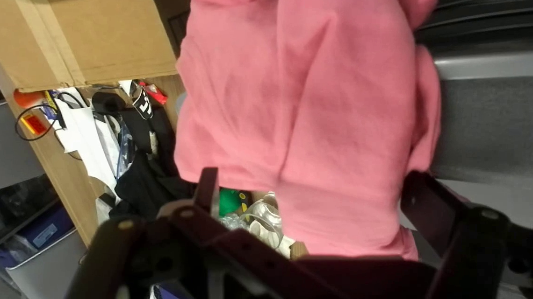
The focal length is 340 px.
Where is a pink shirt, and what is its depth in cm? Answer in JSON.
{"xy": [310, 94], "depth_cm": 13.9}
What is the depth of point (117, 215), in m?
0.93
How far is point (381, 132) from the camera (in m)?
0.13
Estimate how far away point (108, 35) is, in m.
0.34
